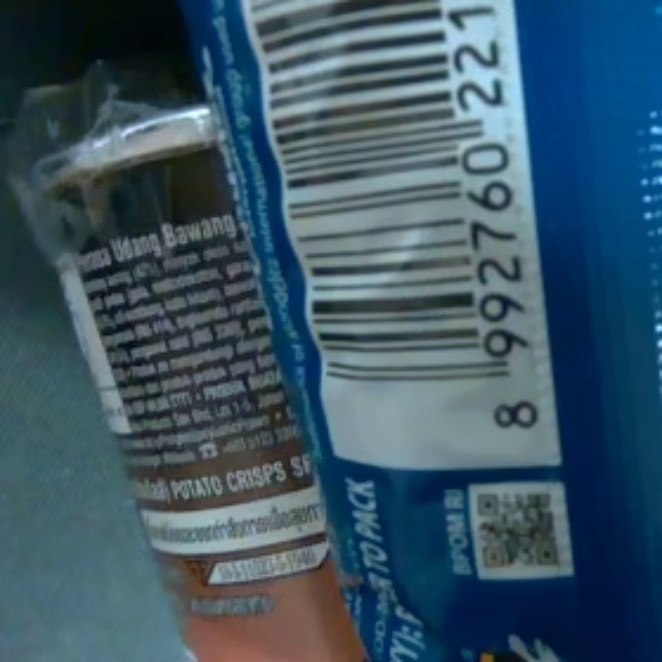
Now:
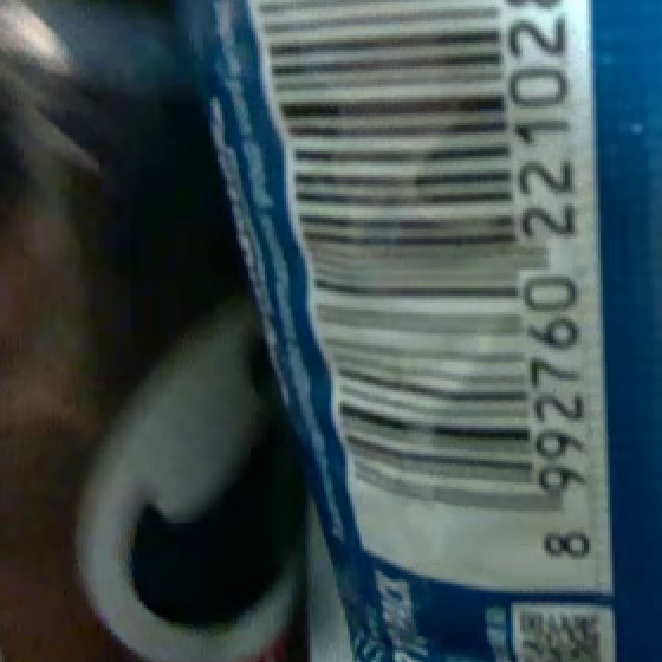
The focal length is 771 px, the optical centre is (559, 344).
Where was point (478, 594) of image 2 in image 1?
moved
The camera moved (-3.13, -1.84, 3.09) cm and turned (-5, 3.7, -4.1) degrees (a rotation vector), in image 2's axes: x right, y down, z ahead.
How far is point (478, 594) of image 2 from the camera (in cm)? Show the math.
In image 1: it moved, so can't triangulate
Depth by eye: about 5.6 cm
